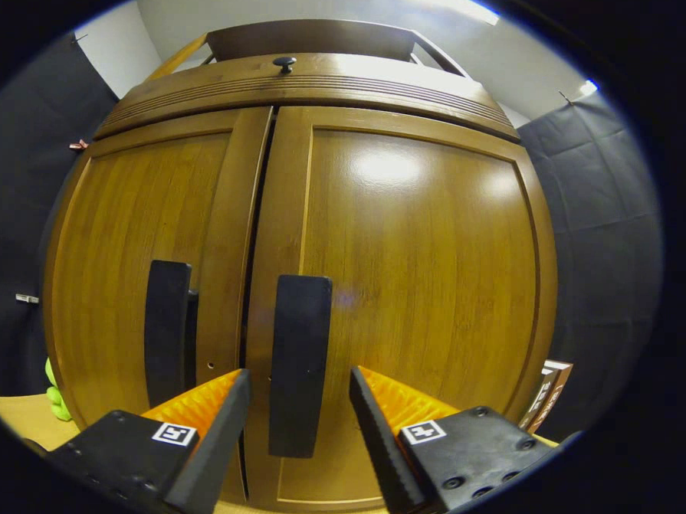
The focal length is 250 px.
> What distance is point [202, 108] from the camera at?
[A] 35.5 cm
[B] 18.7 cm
[B] 18.7 cm
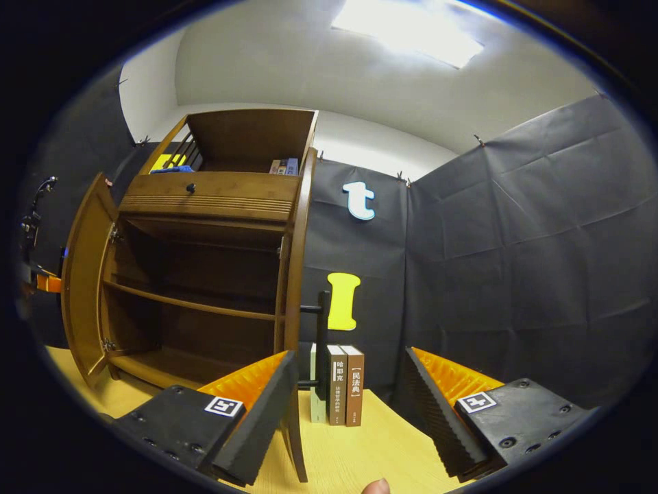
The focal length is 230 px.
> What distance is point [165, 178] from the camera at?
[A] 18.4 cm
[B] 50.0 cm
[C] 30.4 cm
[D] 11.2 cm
[B] 50.0 cm
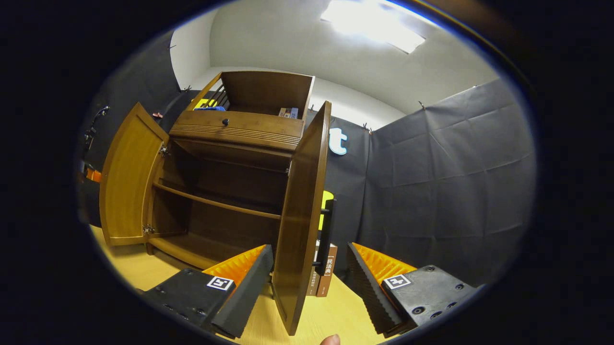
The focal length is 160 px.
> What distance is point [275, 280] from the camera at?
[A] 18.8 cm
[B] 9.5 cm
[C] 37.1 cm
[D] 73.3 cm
[C] 37.1 cm
